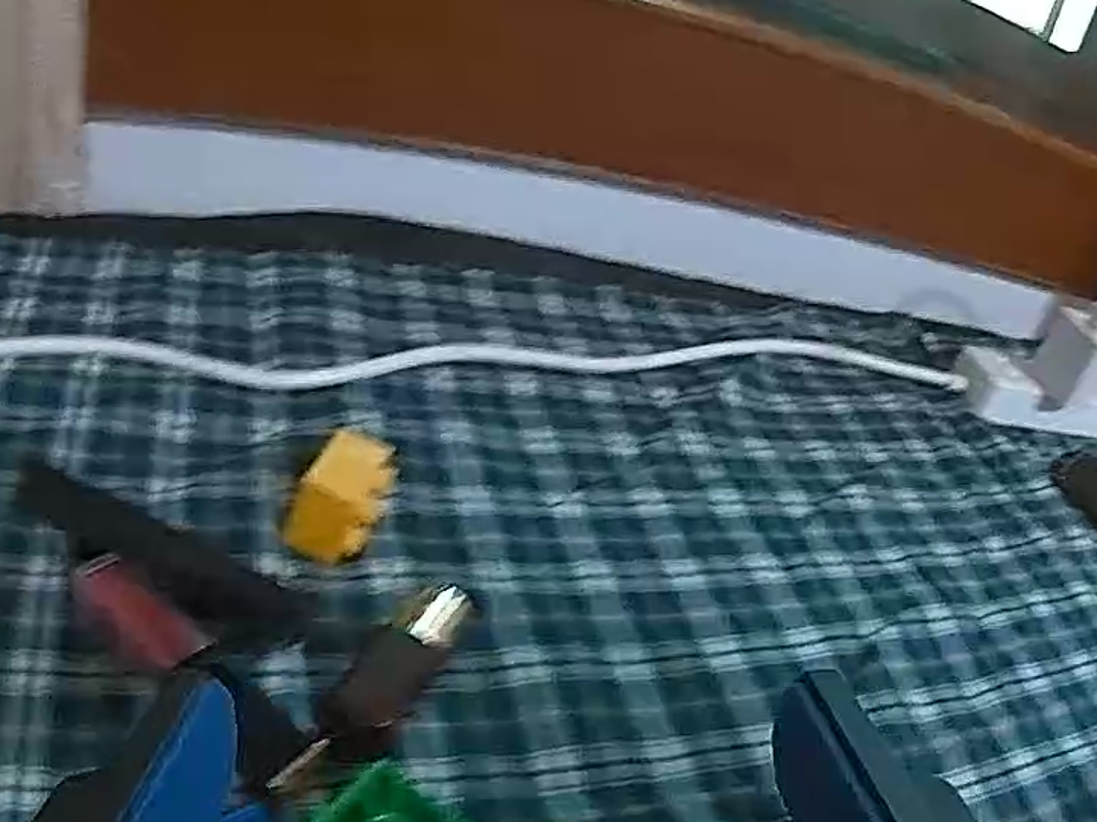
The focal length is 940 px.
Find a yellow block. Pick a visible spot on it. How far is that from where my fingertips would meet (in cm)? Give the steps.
Where the fingertips would meet: at (497, 685), depth ≈ 13.1 cm
Yellow block: at (341, 496), depth ≈ 28.9 cm
Forward = object depth - fingertip depth = 28.9 - 13.1 = 15.8 cm
Right of the fingertips ≈ -4.9 cm
Down from the fingertips ≈ -1.8 cm
Total distance = sqrt(forward^2 + right^2 + down^2) = sqrt(15.8^2 + (-4.9)^2 + (-1.8)^2) = 16.6 cm
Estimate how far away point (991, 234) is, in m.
0.600
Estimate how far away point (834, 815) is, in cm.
9.3
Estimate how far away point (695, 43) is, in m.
0.471
